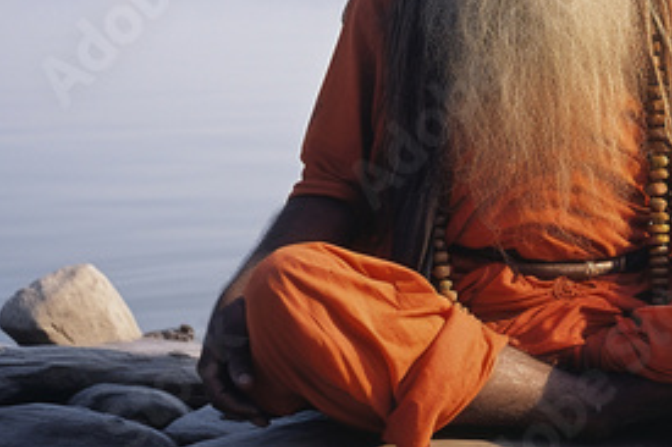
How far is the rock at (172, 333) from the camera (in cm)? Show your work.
Endpoints: (143, 333), (195, 333)
Actual size: about 14.0 cm
Apparent size = 195 - 143 = 52 px
Focal length: about 1500 px
Depth = focal length * actual size / apparent size = 1500 * 14.0 / 52 = 403.8 cm
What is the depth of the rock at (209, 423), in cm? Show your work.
Endpoints: (173, 440), (249, 422)
Actual size: about 15.7 cm
Apparent size = sqrt((249 - 173)^2 + (440 - 422)^2) = 78 px
Depth = focal length * actual size / apparent size = 1500 * 15.7 / 78 = 301.9 cm
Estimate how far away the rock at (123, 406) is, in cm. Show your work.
Endpoints: (84, 388), (182, 416)
Actual size: about 21.4 cm
Apparent size = sqrt((182 - 84)^2 + (416 - 388)^2) = 102 px
Depth = focal length * actual size / apparent size = 1500 * 21.4 / 102 = 314.7 cm
